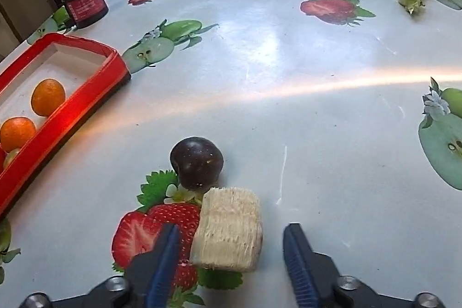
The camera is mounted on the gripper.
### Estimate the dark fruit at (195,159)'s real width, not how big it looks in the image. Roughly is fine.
3cm

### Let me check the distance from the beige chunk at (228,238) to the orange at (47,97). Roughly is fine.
20cm

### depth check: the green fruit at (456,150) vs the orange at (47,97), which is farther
the orange

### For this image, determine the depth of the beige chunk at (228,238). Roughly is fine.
11cm

